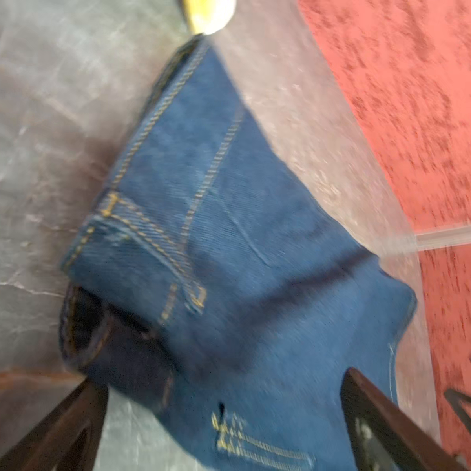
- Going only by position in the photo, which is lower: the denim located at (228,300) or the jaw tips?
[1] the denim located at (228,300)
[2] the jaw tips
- [2] the jaw tips
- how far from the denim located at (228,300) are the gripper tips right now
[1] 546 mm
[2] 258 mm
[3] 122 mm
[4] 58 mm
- [4] 58 mm
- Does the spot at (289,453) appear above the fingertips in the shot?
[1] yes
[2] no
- [2] no
